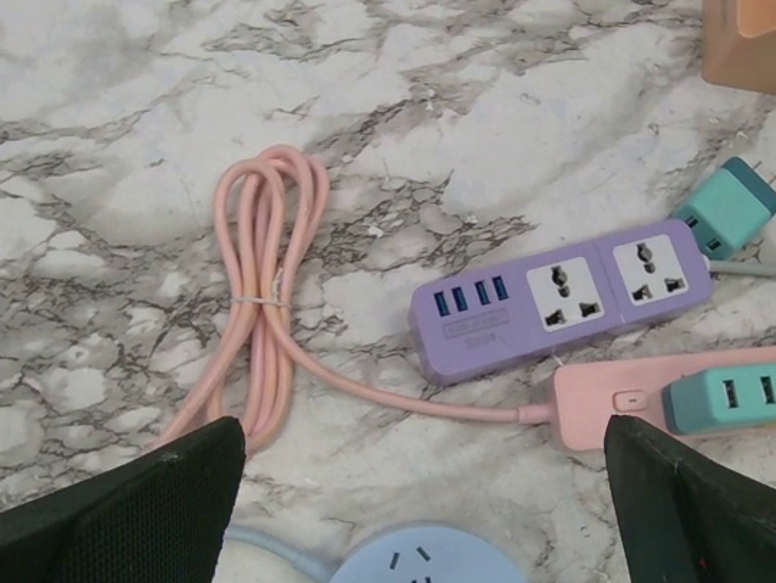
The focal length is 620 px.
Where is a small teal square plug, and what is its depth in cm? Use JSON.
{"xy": [725, 398], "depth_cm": 27.2}
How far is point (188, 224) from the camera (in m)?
0.338
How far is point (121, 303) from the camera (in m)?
0.325
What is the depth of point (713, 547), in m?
0.092
